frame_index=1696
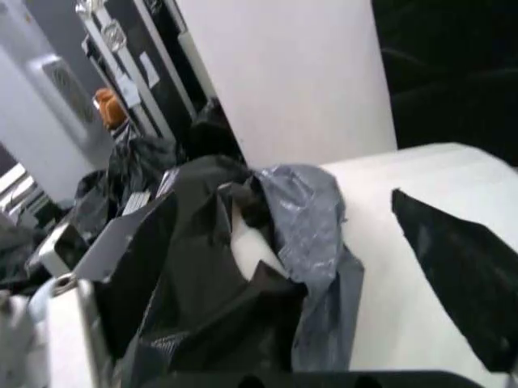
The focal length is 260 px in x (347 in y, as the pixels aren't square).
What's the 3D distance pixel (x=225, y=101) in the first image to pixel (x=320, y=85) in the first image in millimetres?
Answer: 407
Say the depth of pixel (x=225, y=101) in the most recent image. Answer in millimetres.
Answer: 891
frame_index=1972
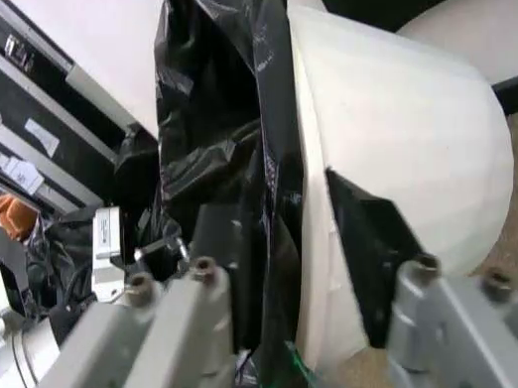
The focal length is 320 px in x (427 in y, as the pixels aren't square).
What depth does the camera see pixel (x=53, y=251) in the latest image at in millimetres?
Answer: 961
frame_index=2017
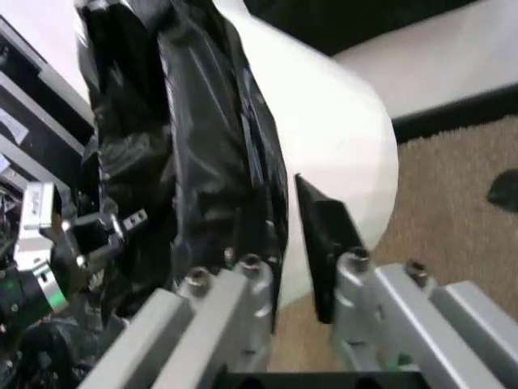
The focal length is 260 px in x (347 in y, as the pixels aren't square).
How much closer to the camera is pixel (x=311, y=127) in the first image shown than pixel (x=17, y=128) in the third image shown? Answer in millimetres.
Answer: 328
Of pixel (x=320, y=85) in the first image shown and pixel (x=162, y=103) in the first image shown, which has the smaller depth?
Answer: pixel (x=320, y=85) in the first image shown
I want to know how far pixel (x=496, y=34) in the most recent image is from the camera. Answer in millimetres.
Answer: 384
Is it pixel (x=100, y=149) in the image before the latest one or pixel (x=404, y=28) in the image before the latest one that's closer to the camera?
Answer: pixel (x=404, y=28) in the image before the latest one
